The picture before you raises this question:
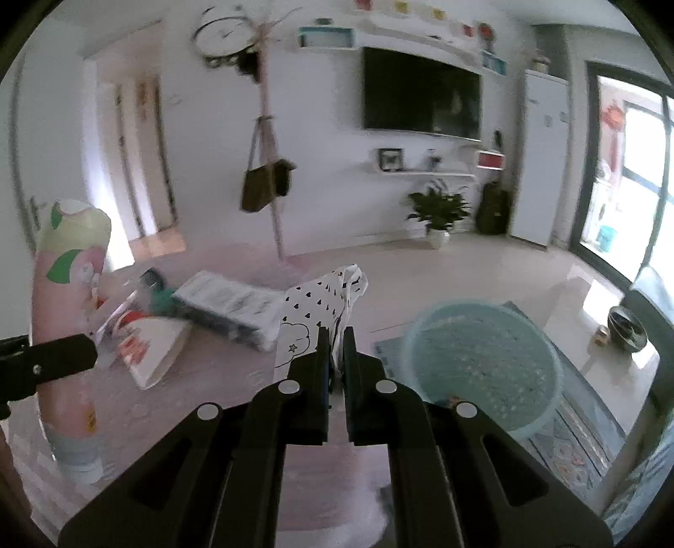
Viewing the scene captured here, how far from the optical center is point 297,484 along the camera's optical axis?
13.3 cm

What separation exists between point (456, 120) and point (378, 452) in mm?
2195

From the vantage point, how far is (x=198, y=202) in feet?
5.025

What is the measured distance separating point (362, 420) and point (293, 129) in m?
1.726

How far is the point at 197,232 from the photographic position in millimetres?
1633

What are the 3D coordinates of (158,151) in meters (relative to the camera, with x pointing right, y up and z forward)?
(-2.189, 1.508, 2.368)

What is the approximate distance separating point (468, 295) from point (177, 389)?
5.181 feet

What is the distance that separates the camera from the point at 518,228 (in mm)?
2072

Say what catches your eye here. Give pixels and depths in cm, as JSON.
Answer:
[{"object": "flat box", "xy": [228, 304], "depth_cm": 25.4}, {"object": "basket", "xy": [485, 363], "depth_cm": 42.2}]

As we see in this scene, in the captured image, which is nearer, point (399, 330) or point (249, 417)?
point (249, 417)

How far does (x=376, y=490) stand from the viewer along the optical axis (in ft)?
0.462

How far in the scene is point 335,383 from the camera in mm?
100

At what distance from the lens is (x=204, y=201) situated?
1.543m

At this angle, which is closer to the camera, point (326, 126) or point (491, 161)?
point (326, 126)

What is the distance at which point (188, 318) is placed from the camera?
0.878 ft

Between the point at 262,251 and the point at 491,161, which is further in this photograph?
the point at 491,161

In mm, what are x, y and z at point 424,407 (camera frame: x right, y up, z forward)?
(26, -40, 67)

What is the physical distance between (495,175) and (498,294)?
1285 millimetres
